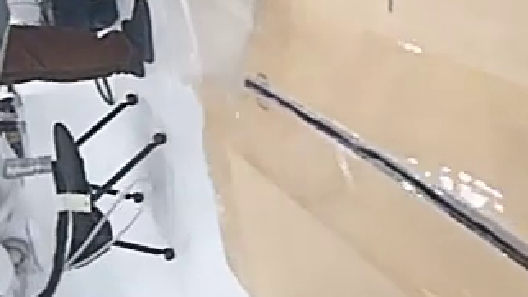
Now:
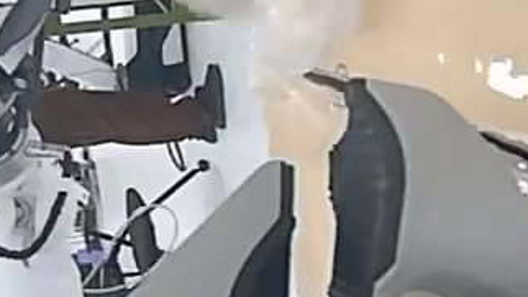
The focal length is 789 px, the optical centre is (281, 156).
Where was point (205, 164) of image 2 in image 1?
[134, 98]
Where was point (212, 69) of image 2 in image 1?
[139, 3]
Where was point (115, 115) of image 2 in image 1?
[41, 50]
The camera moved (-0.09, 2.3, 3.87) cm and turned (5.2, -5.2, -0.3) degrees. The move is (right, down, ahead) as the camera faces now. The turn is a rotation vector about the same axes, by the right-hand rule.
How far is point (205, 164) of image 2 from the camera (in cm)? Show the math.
In image 1: (134, 98)
Lens distortion: small
Corrected for the turn = (134, 98) rotated by (-5.2, 5.2, 0.3) degrees = (207, 169)
Disparity in y = 169 − 164 = 5 px, too small to triangulate
Estimated depth ≈ 373.9 cm
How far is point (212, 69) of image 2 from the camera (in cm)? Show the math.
In image 1: (139, 3)
Lens distortion: small
Corrected for the turn = (139, 3) rotated by (-5.2, 5.2, 0.3) degrees = (214, 77)
Disparity in y = 77 − 69 = 8 px, too small to triangulate
Estimated depth ≈ 344.2 cm
